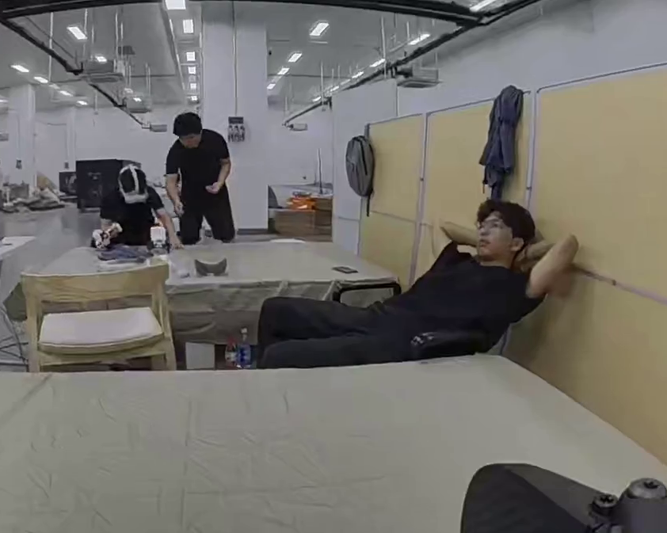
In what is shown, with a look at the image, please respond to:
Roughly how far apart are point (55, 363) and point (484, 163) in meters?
1.933

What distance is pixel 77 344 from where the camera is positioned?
139.0cm

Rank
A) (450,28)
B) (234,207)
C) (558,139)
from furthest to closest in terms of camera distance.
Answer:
(450,28) → (234,207) → (558,139)

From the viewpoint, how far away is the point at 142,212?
306.1cm

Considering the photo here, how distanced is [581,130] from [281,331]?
53.59 inches

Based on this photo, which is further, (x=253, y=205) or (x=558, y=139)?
(x=253, y=205)

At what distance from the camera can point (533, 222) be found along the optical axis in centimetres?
168.6

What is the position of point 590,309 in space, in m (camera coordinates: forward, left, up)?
(1.441, -0.909, -0.149)

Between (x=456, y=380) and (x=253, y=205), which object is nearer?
(x=456, y=380)

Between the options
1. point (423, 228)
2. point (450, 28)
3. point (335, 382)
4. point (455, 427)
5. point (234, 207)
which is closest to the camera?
point (455, 427)

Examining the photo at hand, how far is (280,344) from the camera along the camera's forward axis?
133.1cm

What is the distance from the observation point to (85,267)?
2.253 metres

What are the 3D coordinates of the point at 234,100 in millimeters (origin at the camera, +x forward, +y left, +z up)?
(6438, 1424, 2534)

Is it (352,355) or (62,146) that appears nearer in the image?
(352,355)

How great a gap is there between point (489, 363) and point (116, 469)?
1.102 metres

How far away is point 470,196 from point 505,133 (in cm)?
44.7

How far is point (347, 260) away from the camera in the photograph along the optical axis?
9.403ft

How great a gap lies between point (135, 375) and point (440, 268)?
119.2cm

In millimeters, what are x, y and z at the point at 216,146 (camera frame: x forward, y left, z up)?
(3274, 870, 927)

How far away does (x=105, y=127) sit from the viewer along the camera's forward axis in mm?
7045

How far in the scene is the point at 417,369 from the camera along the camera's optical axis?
4.316ft

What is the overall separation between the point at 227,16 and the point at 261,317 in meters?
6.102

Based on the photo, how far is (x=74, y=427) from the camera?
835 millimetres
